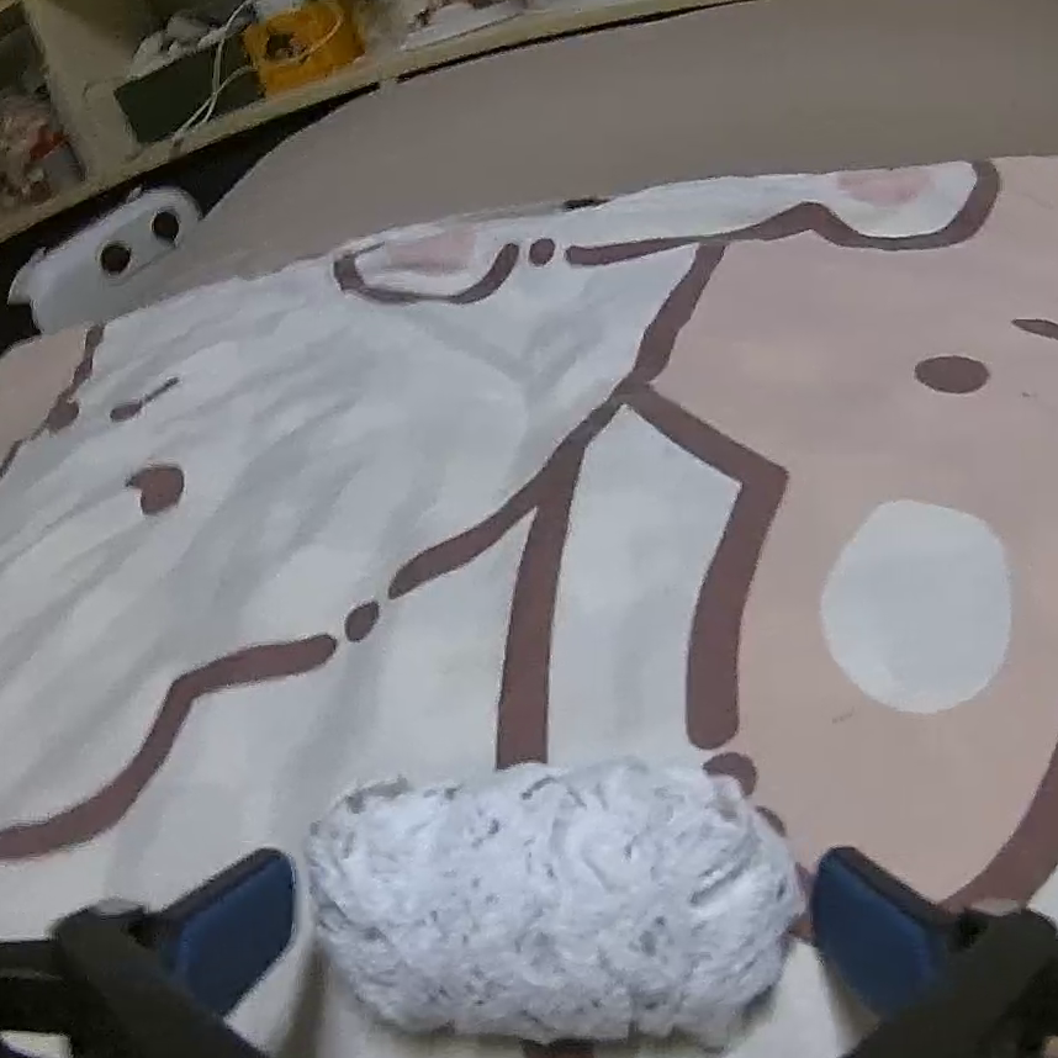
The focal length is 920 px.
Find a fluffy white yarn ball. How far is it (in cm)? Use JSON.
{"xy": [556, 900], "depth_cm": 13.0}
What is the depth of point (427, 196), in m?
0.496
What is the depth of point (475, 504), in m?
0.261
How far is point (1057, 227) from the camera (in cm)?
29.8
